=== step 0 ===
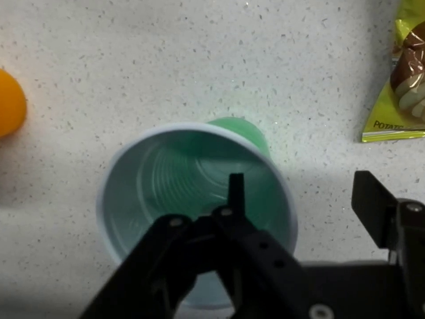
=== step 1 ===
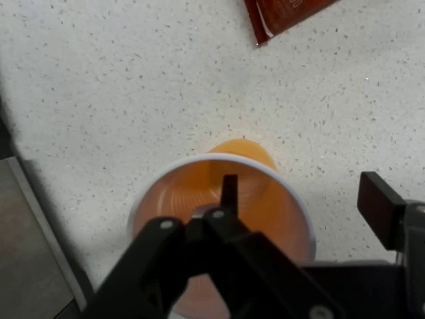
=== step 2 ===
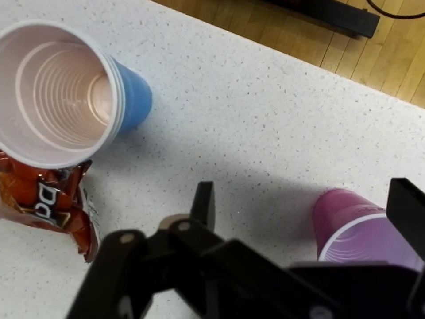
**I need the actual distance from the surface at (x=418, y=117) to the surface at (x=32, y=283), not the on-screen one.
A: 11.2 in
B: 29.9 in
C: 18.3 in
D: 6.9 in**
C

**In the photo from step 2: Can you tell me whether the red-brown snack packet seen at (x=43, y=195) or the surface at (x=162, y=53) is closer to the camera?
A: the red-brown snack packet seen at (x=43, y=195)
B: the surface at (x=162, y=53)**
A

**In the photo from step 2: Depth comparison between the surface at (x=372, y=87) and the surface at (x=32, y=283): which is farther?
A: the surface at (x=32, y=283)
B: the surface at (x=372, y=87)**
B

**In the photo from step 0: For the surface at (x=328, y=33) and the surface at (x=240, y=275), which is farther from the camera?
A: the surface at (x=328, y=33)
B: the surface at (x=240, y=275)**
A

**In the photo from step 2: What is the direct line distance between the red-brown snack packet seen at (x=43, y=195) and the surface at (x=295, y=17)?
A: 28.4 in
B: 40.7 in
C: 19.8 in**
B

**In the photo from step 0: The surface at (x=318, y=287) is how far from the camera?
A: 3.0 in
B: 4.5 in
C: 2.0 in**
A

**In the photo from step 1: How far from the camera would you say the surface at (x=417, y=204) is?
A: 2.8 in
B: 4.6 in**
B

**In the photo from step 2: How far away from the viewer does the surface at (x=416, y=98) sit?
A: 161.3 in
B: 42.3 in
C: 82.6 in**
B

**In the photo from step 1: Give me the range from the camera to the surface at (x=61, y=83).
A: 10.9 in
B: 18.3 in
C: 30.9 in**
A

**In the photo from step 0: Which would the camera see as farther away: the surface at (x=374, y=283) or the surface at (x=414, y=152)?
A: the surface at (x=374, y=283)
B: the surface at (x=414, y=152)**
B

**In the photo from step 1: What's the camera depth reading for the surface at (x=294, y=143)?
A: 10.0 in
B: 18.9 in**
A

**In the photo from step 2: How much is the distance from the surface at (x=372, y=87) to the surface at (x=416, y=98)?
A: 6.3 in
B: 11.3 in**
A

